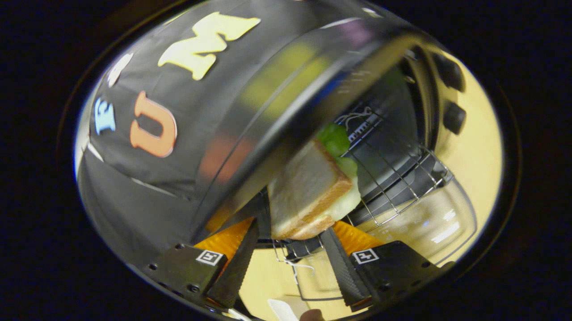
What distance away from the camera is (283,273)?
8.52 inches

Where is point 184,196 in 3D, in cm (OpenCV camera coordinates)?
(-62.4, 20.5, 69.1)

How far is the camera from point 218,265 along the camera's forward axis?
56 mm

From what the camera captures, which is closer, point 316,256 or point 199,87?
point 316,256

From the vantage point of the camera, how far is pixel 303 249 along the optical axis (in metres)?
0.189

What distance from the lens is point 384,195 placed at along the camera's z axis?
0.150 m

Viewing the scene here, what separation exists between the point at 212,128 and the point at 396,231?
0.599 metres

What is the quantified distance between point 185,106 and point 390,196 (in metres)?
0.641

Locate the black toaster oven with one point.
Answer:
[393,133]

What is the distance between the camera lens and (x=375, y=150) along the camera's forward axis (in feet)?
0.577

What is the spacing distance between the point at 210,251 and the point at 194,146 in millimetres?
579

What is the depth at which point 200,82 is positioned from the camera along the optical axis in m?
0.352

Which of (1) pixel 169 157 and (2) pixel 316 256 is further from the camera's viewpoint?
(1) pixel 169 157

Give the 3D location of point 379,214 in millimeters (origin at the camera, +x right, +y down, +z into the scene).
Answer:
(114, 70, 152)

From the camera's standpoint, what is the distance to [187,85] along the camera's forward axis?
345 millimetres

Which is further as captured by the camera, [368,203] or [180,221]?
[180,221]

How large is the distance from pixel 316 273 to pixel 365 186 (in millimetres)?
182

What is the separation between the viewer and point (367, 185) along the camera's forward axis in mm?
170
